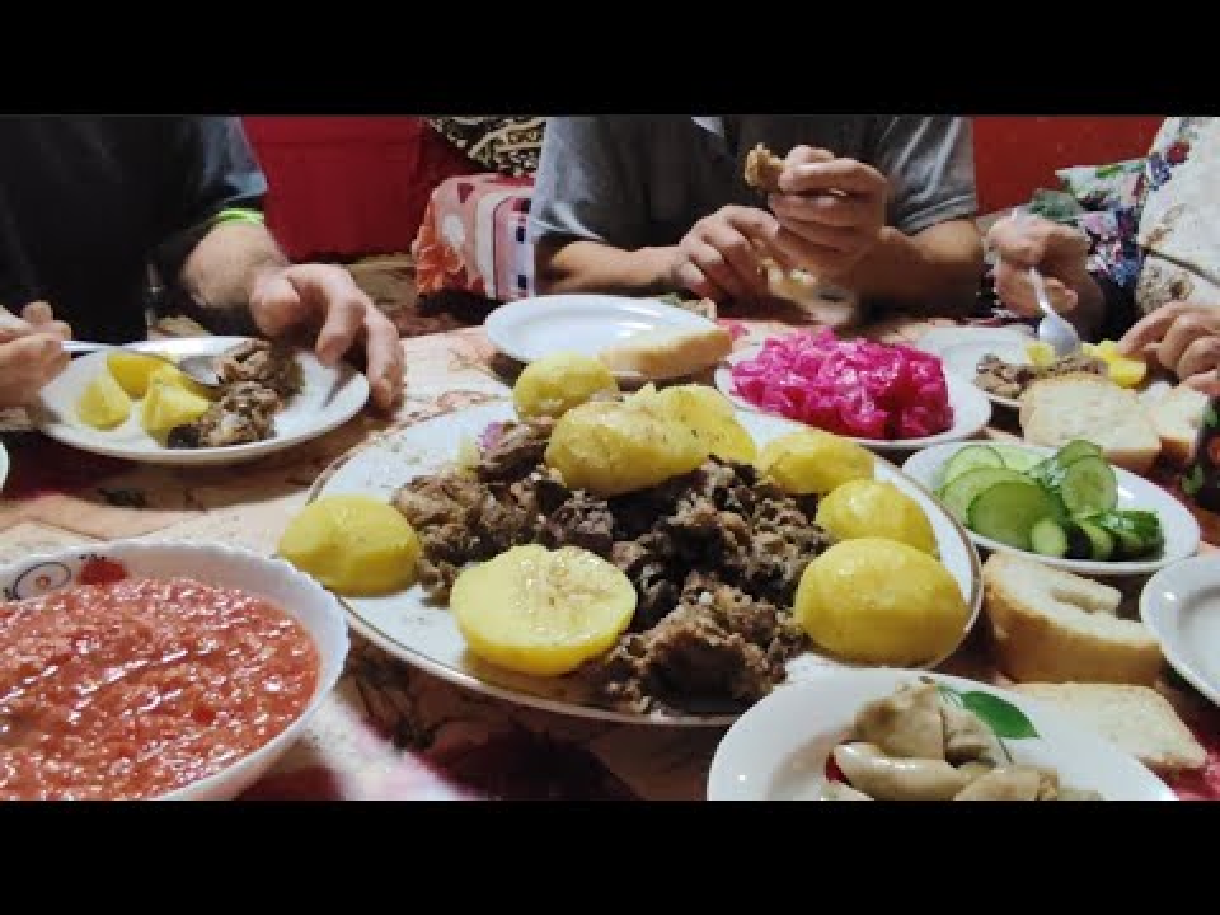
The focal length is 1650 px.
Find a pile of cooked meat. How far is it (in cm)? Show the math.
Location: (659, 542)
Endpoints: (415, 481), (801, 634)
Apparent size = sqrt((801 - 415)^2 + (634 - 481)^2) = 415 px
Real size ≈ 21.1 cm
Depth = focal length * real size / apparent size = 1650 * 21.1 / 415 = 83.9 cm
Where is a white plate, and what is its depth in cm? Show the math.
Location: (448, 646)
Endpoints: (311, 494), (977, 585)
Apparent size = sqrt((977 - 311)^2 + (585 - 494)^2) = 672 px
Real size ≈ 33.8 cm
Depth = focal length * real size / apparent size = 1650 * 33.8 / 672 = 83.0 cm
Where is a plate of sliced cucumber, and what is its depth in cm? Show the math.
Location: (1058, 507)
Endpoints: (903, 466), (1198, 545)
Apparent size = sqrt((1198 - 903)^2 + (545 - 466)^2) = 305 px
Real size ≈ 17.5 cm
Depth = focal length * real size / apparent size = 1650 * 17.5 / 305 = 94.7 cm
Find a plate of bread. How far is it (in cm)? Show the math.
Location: (611, 334)
Endpoints: (486, 321), (730, 346)
Apparent size = sqrt((730 - 486)^2 + (346 - 321)^2) = 245 px
Real size ≈ 18.3 cm
Depth = focal length * real size / apparent size = 1650 * 18.3 / 245 = 123.2 cm
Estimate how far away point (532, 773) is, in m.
0.778
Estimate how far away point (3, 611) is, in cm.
77.7
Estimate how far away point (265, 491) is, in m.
0.978
